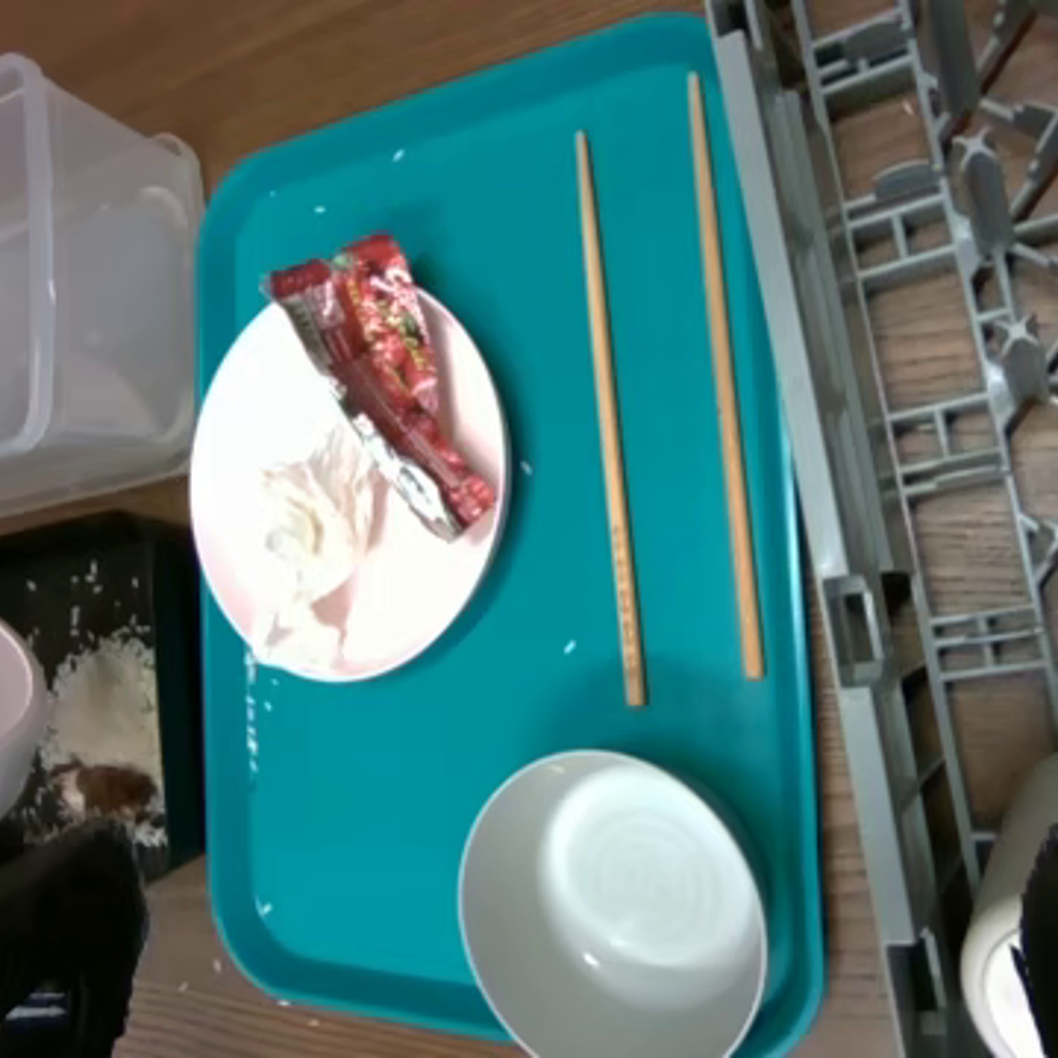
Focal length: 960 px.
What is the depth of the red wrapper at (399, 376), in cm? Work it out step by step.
Actual size ≈ 12.6 cm
Opposite edges: (329, 264), (485, 513)
Size in the image = √((485 − 329)² + (513 − 264)²) = 294 px
Depth = focal length × actual size / size in the image = 960 × 12.6 / 294 = 41.1 cm
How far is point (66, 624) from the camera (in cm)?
54.9
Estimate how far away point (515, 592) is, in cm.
41.1
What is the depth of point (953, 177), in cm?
32.9
